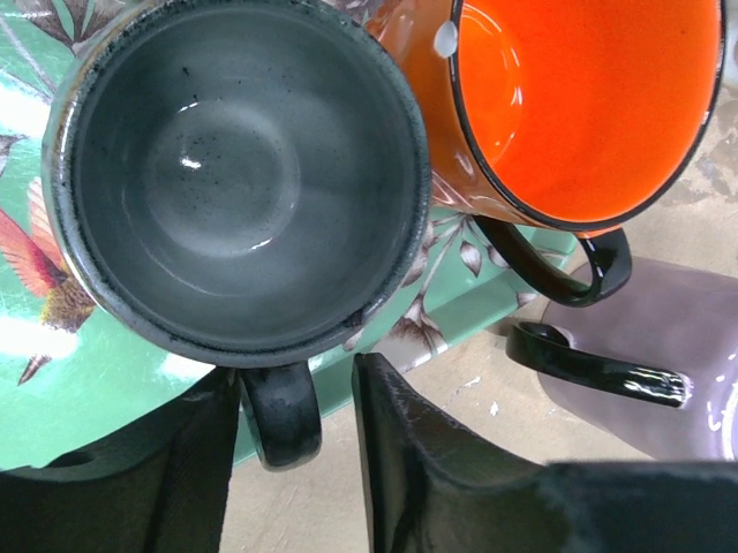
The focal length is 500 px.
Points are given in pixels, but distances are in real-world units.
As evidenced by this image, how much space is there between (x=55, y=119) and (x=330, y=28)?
0.181 ft

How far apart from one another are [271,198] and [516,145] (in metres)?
0.114

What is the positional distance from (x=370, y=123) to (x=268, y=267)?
0.044 m

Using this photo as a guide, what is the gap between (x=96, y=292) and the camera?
93mm

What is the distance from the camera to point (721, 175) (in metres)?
0.282

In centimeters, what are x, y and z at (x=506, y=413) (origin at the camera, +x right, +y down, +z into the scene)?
(7.0, 7.0, 26.0)

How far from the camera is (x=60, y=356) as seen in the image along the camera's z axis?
0.171 meters

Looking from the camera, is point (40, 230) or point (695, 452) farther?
point (695, 452)

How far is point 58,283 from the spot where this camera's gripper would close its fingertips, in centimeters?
9.6

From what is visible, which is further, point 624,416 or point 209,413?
point 624,416

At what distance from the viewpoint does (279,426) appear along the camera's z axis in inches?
4.88

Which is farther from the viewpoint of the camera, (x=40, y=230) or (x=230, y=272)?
(x=40, y=230)

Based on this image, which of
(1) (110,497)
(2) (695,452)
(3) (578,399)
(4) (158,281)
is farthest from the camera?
(3) (578,399)

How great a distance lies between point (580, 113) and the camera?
0.577 feet

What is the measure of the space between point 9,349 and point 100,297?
104 mm

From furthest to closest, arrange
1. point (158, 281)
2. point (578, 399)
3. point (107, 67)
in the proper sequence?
point (578, 399) → point (158, 281) → point (107, 67)

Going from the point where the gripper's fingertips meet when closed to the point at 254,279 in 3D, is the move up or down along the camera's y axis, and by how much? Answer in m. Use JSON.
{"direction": "up", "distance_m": 0.026}

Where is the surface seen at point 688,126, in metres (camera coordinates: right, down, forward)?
(0.090, -0.043, 0.146)

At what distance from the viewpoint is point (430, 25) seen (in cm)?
11.7

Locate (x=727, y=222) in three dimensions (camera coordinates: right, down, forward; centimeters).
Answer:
(20.0, -3.0, 29.1)

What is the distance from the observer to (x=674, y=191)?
27.2 centimetres

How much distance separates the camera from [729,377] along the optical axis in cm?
18.2

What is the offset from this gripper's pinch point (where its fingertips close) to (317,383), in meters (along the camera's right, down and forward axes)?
(-0.004, 0.019, 0.062)

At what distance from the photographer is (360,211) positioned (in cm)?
12.2

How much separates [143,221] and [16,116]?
0.082 meters

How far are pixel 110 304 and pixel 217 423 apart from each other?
0.124 feet

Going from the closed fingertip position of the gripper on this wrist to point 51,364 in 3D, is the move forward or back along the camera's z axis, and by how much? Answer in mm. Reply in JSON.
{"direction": "forward", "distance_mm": 23}
